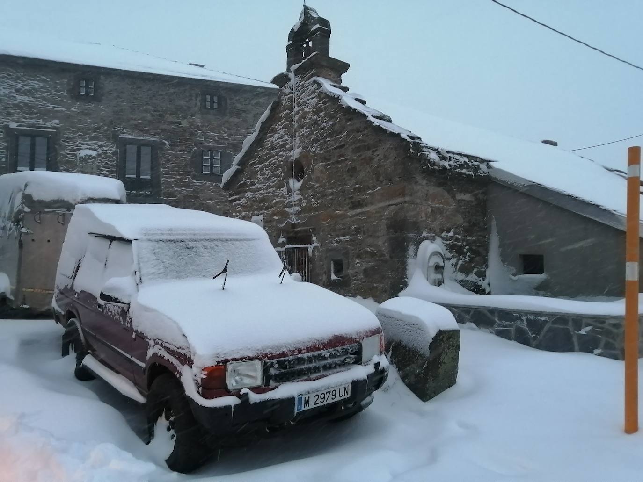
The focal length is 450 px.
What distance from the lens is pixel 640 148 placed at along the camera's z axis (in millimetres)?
3295

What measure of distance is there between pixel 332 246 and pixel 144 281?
18.7ft

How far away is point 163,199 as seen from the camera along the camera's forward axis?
66.9ft

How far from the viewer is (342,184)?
9.02 metres

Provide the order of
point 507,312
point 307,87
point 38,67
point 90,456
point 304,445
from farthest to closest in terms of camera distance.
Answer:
point 38,67 → point 307,87 → point 507,312 → point 304,445 → point 90,456

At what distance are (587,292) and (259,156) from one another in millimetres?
7567

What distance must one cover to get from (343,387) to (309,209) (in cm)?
670

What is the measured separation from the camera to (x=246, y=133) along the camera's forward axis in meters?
21.3

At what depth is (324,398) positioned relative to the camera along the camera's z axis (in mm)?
3219

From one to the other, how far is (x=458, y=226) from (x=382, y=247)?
59.1 inches

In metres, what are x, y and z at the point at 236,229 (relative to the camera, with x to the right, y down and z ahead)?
(-0.90, -0.12, 4.80)

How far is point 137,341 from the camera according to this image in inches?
138

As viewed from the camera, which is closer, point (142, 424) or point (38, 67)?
point (142, 424)

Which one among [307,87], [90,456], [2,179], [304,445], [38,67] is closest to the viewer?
[90,456]

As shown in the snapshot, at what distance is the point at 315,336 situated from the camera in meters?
3.28

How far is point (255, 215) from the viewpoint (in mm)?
11219

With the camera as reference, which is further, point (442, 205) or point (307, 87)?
point (307, 87)

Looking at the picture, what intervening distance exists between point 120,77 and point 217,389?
20.0 meters

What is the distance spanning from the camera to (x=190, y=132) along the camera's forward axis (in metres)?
20.6

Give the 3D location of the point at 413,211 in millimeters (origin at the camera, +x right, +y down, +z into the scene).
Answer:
(1580, -506, 7762)

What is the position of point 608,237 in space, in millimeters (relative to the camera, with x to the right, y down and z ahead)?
(4443, -58, 6992)

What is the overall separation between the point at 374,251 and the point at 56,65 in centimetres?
1729

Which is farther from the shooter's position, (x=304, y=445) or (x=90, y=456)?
(x=304, y=445)
